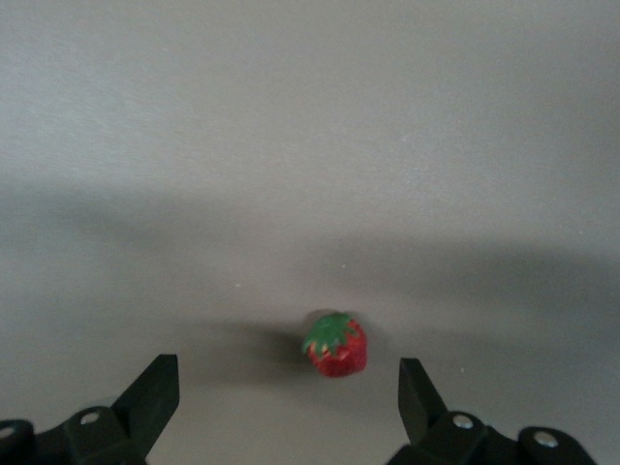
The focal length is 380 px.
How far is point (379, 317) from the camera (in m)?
0.207
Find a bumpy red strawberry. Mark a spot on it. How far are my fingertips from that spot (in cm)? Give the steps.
Where the fingertips would meet: pixel (289, 378), depth ≈ 16.4 cm
Bumpy red strawberry: pixel (334, 344), depth ≈ 18.6 cm
Forward = object depth - fingertip depth = 18.6 - 16.4 = 2.2 cm
Right of the fingertips ≈ 2.1 cm
Down from the fingertips ≈ -0.9 cm
Straight-line distance = √(forward² + right² + down²) = √(2.2² + 2.1² + (-0.9)²) = 3.2 cm
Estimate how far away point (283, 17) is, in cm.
18.5
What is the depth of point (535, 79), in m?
0.200
